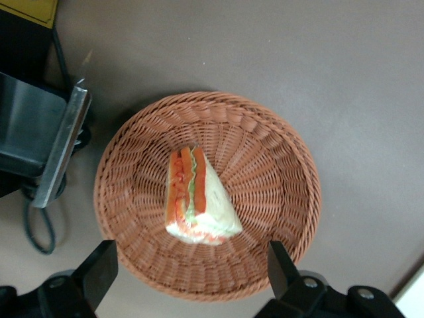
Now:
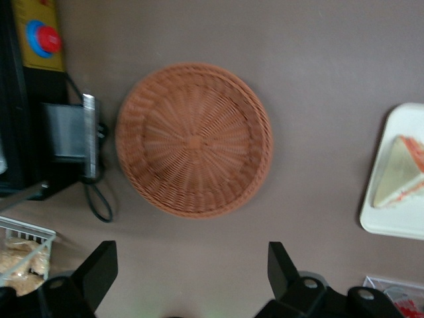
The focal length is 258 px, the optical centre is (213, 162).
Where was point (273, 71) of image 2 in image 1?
[339, 145]
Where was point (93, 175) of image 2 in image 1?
[45, 204]
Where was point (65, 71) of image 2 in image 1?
[54, 29]
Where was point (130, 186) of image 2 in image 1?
[94, 217]
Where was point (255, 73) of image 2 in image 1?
[317, 139]
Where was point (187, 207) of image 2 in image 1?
[163, 276]
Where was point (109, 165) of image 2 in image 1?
[73, 180]
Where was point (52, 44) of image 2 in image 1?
out of view
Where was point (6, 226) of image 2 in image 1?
out of view
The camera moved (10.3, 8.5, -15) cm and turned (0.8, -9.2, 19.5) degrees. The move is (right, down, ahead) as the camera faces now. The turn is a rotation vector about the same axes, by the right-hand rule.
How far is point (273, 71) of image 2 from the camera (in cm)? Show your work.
In image 1: (339, 145)
Lens distortion: small
Without the rotation = (339, 145) rotated by (-0.8, 9.2, -19.5) degrees = (380, 95)
Shift in x = 380 - 273 = 107 px
Pixels from centre = 380 - 213 = 167 px
Depth = (focal length × move right - pixels from centre × move ahead) / shift = (258 × 10.3 - 167 × (-15)) / 107 = (2657.4 - (-2505)) / 107 = 5162.4 / 107 = 48.2 cm
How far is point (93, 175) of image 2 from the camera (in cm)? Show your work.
In image 1: (45, 204)
Lens distortion: small
Without the rotation = (45, 204) rotated by (-0.8, 9.2, -19.5) degrees = (119, 247)
Shift in y = 247 - 175 = 72 px
Pixels from centre = 247 - 162 = 85 px
Depth = (focal length × move down - pixels from centre × move ahead) / shift = (258 × 8.5 - 85 × (-15)) / 72 = (2193 - (-1275)) / 72 = 3468 / 72 = 48.2 cm
